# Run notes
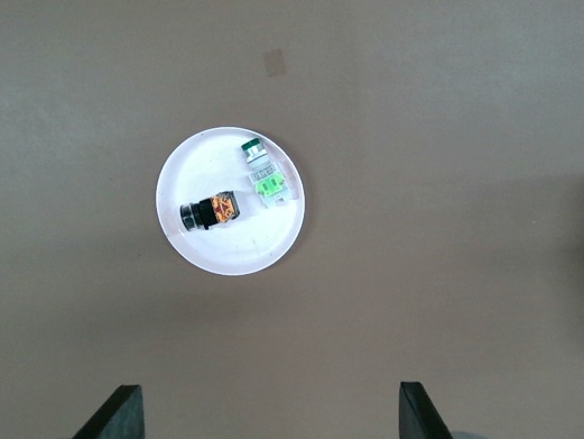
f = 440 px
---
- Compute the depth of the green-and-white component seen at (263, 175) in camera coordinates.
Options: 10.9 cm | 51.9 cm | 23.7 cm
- 51.9 cm
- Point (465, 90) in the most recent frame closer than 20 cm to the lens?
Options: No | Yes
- No
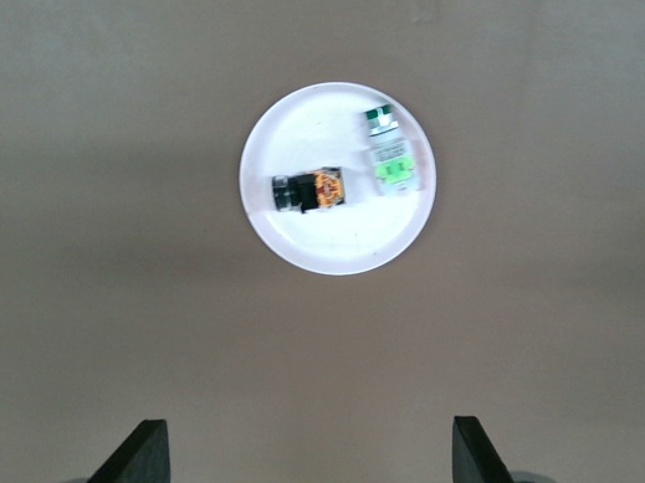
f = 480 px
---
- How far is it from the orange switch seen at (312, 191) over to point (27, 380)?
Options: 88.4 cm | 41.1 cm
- 41.1 cm
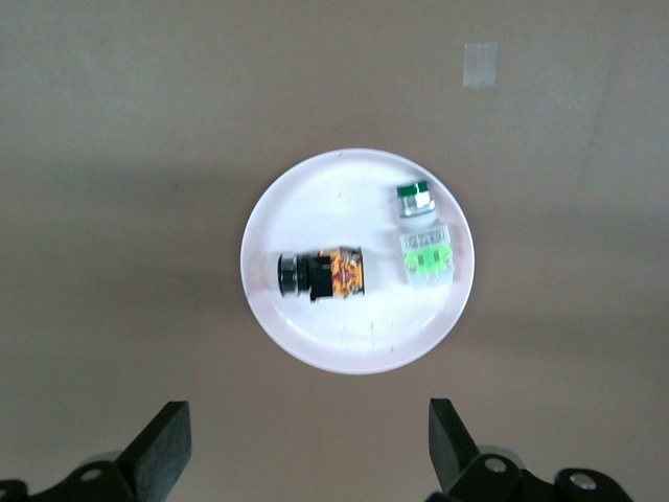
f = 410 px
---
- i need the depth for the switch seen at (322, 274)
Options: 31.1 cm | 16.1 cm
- 31.1 cm
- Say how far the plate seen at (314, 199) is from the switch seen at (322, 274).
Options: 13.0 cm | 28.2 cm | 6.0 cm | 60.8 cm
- 6.0 cm
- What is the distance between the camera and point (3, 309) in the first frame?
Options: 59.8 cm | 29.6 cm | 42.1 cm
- 59.8 cm
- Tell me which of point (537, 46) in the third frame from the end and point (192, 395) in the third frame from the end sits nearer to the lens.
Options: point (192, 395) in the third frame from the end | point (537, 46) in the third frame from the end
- point (537, 46) in the third frame from the end
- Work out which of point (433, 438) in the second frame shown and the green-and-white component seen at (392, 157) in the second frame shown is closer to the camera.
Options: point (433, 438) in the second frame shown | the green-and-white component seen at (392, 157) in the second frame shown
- the green-and-white component seen at (392, 157) in the second frame shown
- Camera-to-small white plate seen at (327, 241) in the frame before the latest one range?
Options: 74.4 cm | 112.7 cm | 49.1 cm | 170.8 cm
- 49.1 cm
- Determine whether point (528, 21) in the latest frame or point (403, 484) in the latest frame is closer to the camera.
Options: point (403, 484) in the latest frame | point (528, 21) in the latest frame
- point (528, 21) in the latest frame
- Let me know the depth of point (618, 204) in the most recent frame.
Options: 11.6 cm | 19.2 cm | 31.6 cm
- 31.6 cm
